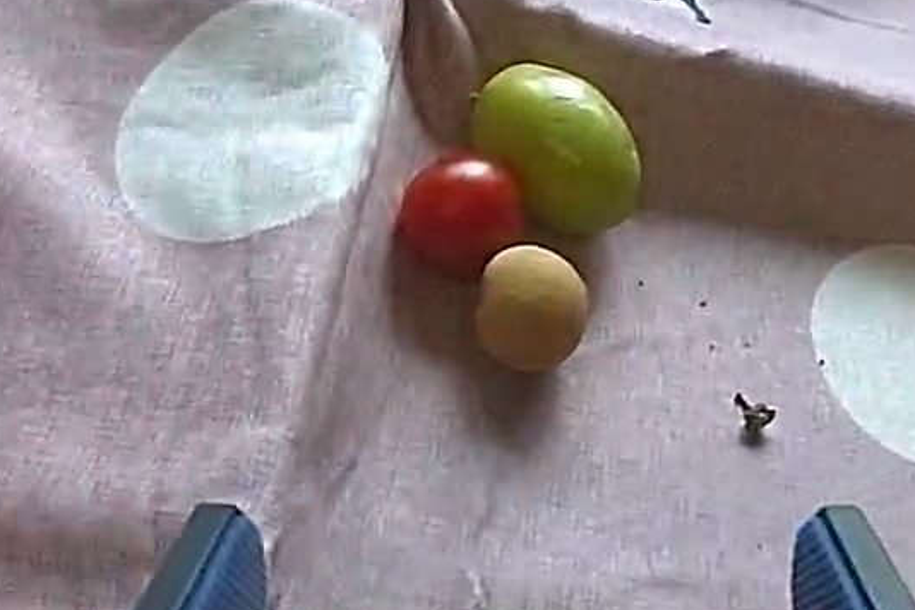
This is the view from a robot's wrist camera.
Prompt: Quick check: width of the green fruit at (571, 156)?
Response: 3 centimetres

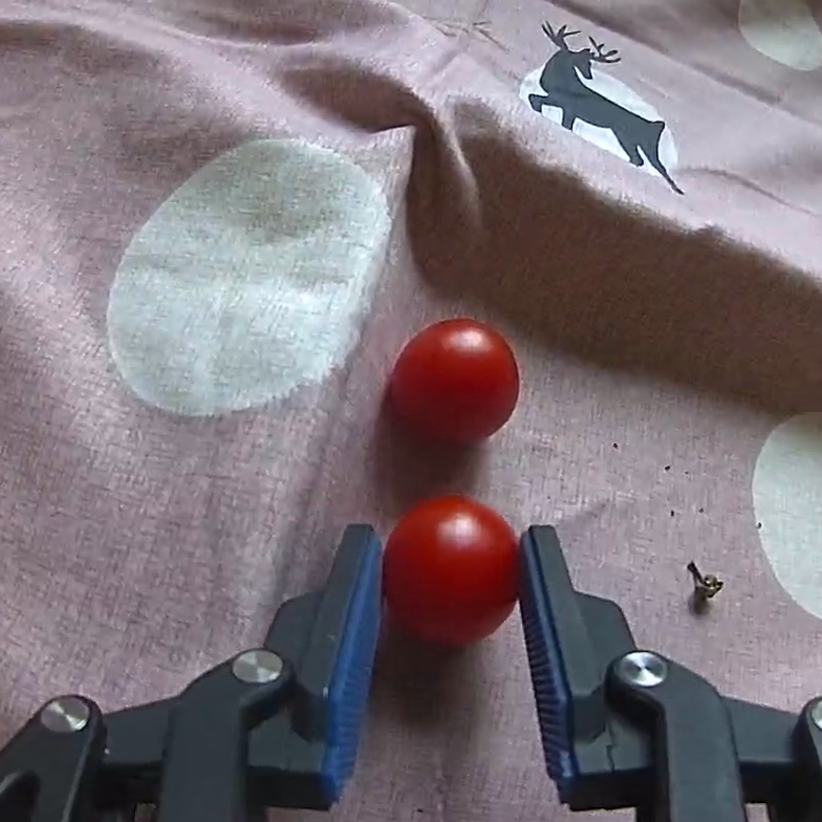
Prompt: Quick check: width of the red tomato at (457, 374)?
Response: 3 centimetres

